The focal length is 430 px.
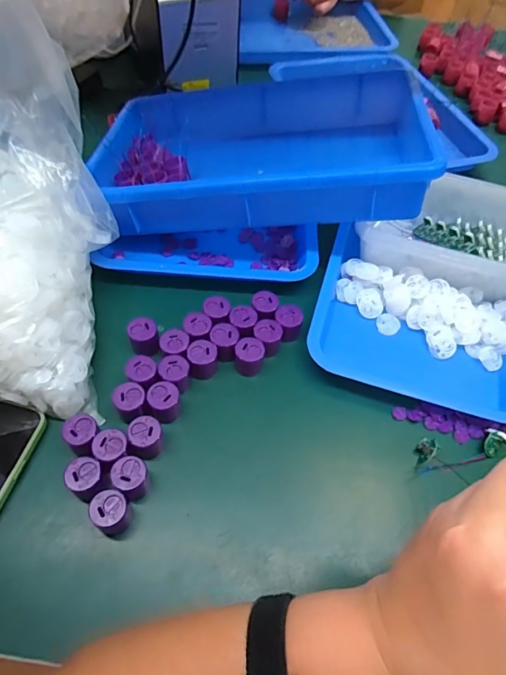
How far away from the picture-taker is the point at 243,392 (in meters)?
0.436

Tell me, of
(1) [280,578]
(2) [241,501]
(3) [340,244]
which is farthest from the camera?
(3) [340,244]

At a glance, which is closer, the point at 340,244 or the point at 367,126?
the point at 340,244

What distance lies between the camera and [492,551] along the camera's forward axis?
0.532ft

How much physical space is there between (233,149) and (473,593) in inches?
21.95

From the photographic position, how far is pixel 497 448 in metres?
0.404

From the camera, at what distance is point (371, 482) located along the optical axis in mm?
391

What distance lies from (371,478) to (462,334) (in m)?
0.191

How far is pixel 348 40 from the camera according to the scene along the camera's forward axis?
93.7 cm

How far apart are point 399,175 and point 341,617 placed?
0.358 metres

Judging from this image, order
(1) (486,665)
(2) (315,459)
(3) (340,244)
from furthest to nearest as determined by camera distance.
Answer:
(3) (340,244)
(2) (315,459)
(1) (486,665)

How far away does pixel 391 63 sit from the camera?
2.675ft

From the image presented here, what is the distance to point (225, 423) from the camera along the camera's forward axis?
0.419 m

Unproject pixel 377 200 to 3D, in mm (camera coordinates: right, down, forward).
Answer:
(119, -130, 422)

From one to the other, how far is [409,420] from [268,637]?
26.5cm

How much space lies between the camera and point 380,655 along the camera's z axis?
18.5cm

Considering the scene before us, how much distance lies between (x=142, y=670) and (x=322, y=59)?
35.06 inches

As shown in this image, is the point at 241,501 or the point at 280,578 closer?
the point at 280,578

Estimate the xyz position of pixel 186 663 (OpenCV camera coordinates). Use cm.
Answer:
(-3.3, 16.4, 20.8)

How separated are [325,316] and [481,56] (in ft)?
2.458

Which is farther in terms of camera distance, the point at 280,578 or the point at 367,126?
the point at 367,126

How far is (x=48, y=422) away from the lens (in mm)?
392

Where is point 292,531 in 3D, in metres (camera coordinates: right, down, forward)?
(0.033, 0.163, 0.354)
